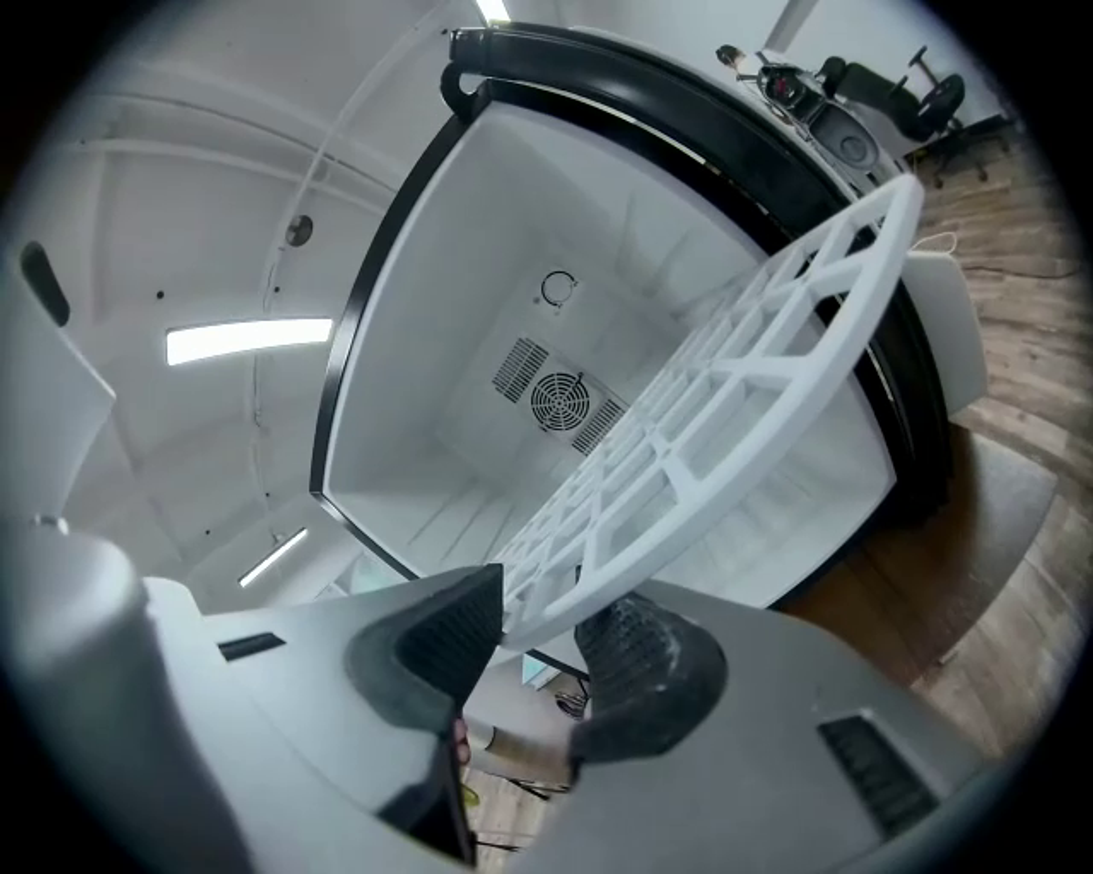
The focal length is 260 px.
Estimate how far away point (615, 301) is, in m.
0.297
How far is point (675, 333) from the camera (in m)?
0.288
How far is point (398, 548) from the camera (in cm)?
23.8
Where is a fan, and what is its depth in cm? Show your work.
Position in the image: (559, 402)
Edges: (531, 409), (587, 395)
Size in the image = √((587 − 531)² + (409 − 395)²) = 58 px
True size ≈ 8.0 cm
Depth = focal length × true size ÷ size in the image = 260 × 8.0 ÷ 58 = 35.9 cm
